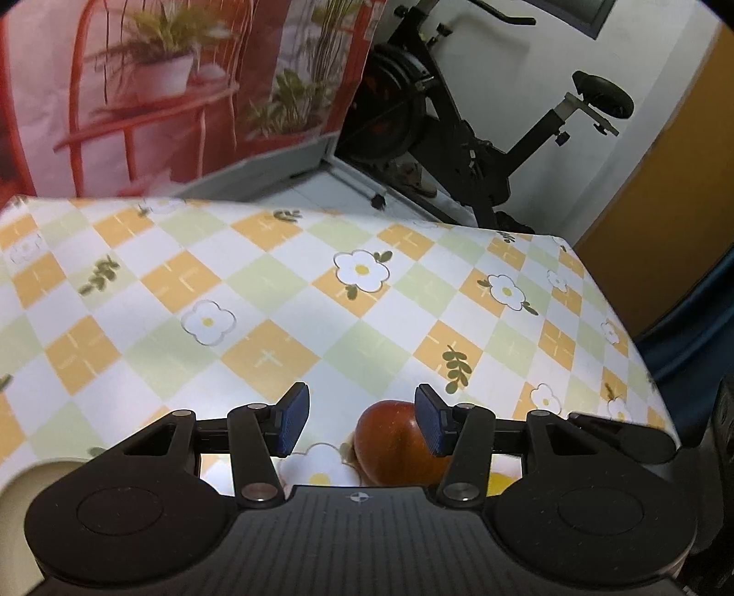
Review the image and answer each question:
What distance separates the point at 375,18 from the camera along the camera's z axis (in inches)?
31.06

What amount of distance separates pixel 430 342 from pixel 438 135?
1032 millimetres

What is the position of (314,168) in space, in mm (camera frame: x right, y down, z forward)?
(-173, -531, 1210)

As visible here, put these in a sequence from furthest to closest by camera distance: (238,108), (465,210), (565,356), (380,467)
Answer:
(465,210) → (238,108) → (565,356) → (380,467)

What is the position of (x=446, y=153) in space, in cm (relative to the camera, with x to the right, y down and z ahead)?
(30.9, -55.9, 111.4)

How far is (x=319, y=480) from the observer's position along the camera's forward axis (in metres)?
0.206

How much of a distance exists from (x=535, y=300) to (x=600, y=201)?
3.524 feet

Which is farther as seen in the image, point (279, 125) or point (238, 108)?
point (279, 125)

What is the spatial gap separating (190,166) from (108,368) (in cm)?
69.3

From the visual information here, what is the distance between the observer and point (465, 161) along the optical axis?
1048 mm

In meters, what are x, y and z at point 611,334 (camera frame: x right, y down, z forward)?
(0.369, 0.036, 0.405)

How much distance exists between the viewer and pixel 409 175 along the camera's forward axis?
4.290 ft

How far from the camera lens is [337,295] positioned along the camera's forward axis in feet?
1.004

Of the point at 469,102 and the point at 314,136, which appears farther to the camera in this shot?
the point at 469,102

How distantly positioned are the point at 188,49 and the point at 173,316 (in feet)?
1.999

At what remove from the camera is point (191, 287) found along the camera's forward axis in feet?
0.871

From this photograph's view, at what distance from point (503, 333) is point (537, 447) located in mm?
286

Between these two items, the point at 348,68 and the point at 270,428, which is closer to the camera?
the point at 270,428

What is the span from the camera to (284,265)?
1.020ft

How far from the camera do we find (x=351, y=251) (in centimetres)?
34.6

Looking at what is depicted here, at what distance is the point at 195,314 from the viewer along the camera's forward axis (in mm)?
252

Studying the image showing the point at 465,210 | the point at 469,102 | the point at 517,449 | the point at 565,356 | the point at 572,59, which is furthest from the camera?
the point at 465,210

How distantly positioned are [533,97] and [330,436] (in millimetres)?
1355
